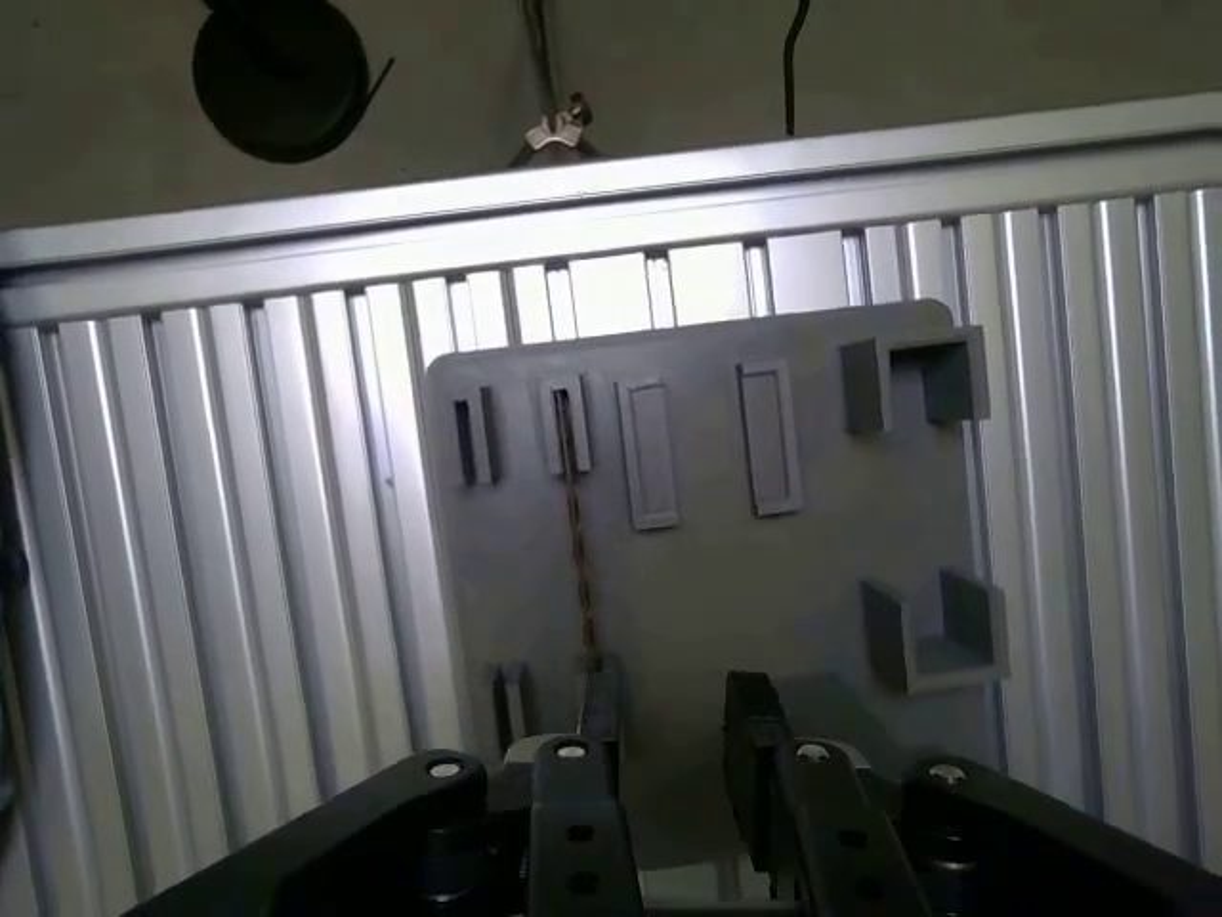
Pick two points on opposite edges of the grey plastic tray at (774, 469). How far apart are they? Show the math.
Real size ≈ 20.8 cm
Edge pixels: (451, 623), (971, 560)
Size in the image = √((971 − 451)² + (623 − 560)²) = 524 px
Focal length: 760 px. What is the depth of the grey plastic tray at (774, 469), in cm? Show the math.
Depth = focal length × real size ÷ size in the image = 760 × 20.8 ÷ 524 = 30.2 cm
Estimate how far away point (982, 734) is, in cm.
30.8
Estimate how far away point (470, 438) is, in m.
0.275
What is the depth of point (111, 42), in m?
1.063
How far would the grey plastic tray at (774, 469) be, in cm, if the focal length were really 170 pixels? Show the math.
Depth = focal length × real size ÷ size in the image = 170 × 20.8 ÷ 524 = 6.7 cm
